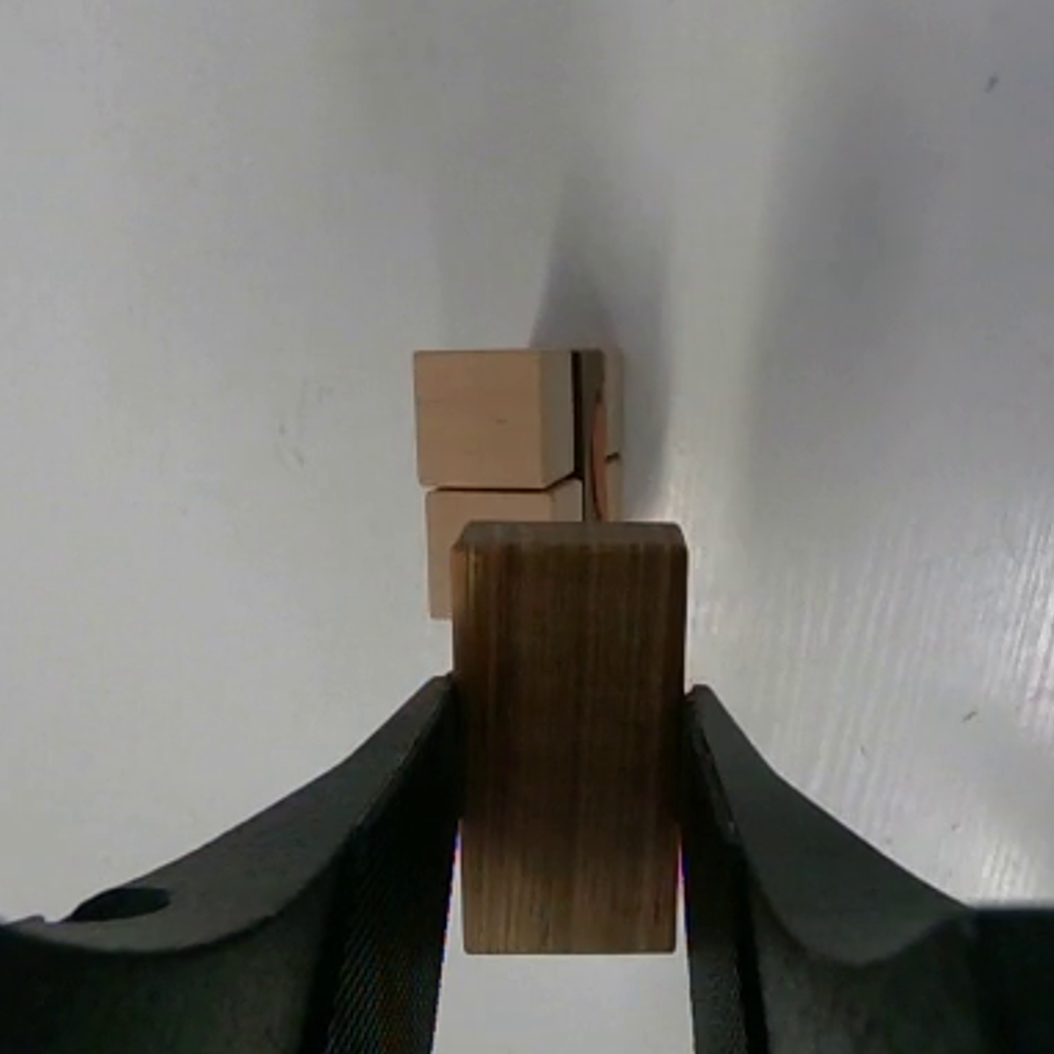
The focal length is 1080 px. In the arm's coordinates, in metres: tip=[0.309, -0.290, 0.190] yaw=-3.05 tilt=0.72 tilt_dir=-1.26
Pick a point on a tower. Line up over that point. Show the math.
Tower: at (514, 456)
Where the gripper would land: (571, 703)
Error right in the picture ≈ -0.035 m
Error up in the picture ≈ 0.026 m
Picture right, in the arm's axes = (cos(yaw), sin(yaw)) = (cos(-3.05), sin(-3.05)) = (-0.996, -0.091)
Picture up, in the arm's axes = (-sin(yaw), cos(yaw)) = (0.091, -0.996)
Move = error right · picture right + error up · picture up = -0.035 · (-0.996, -0.091) + 0.026 · (0.091, -0.996) = (0.037, -0.023) m
Target = tip + move = (0.309, -0.290) + (0.037, -0.023) = (0.346, -0.313) m
Length of the move = √(0.037² + (-0.023)²) = 0.044 m
Already lined up (within 0.02 m)? 0.044 ≥ 0.02, so no
